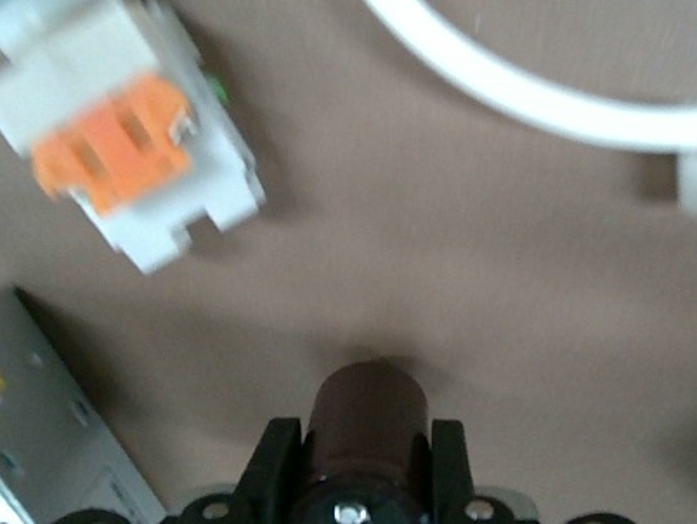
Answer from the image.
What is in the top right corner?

a curved white strip or tube

What depth does the camera see the spot at pixel (463, 502) at? [mm] Return JSON.

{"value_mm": 122}

In this picture, how far from the camera is the point at (363, 474)? [mm] Return JSON.

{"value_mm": 132}

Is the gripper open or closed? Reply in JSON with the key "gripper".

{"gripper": "closed"}

What's the distance to the spot at pixel (9, 379) from the camera position? [mm] Return JSON.

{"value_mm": 167}

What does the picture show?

A robot's wrist camera looks down at a brownish surface with a white and orange plastic part, a curved white strip, a grey metal piece with holes, and a dark brown cylinder at the gripper.

please estimate depth for the spot at pixel (241, 242)
[mm] Return JSON.

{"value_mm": 171}

